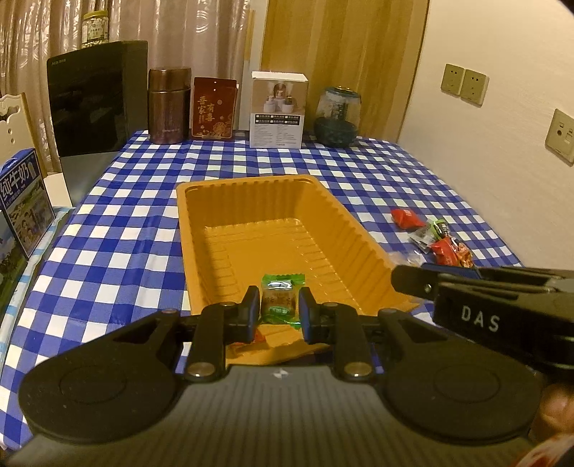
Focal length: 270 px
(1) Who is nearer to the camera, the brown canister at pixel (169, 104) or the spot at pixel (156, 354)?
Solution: The spot at pixel (156, 354) is in front.
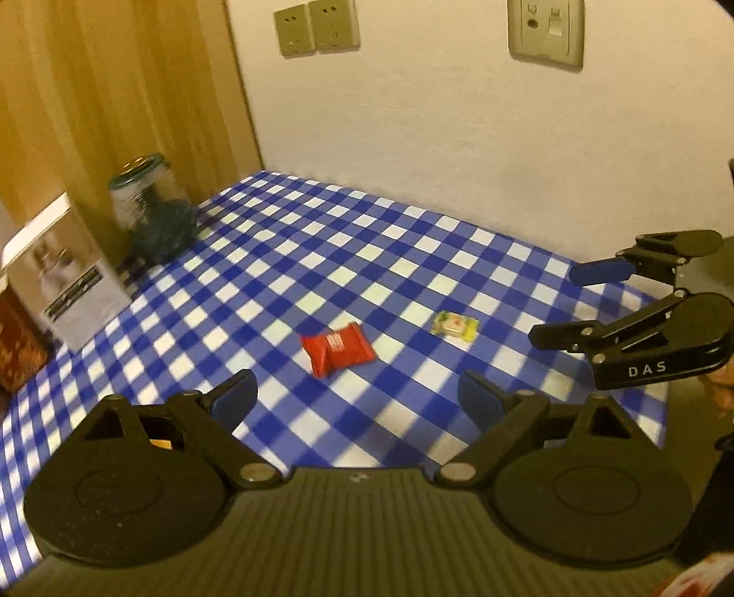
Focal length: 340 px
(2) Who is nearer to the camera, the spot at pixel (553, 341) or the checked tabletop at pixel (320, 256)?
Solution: The spot at pixel (553, 341) is in front.
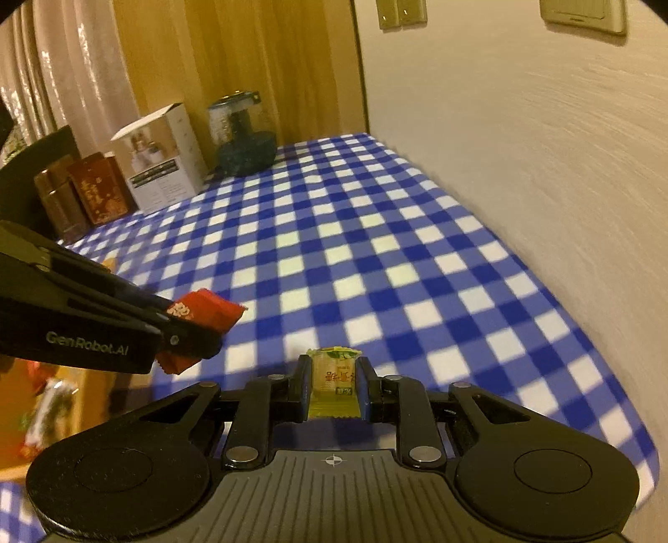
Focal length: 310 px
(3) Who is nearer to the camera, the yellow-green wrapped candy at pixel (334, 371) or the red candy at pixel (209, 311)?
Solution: The yellow-green wrapped candy is in front.
